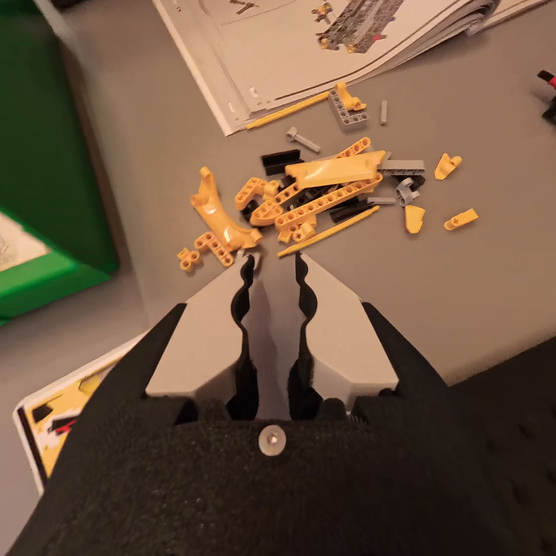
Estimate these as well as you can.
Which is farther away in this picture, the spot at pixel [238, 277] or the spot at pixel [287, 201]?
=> The spot at pixel [287, 201]
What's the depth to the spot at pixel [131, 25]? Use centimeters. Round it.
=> About 23 cm
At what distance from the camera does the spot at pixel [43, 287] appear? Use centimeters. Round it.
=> About 13 cm
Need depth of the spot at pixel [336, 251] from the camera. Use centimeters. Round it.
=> About 18 cm
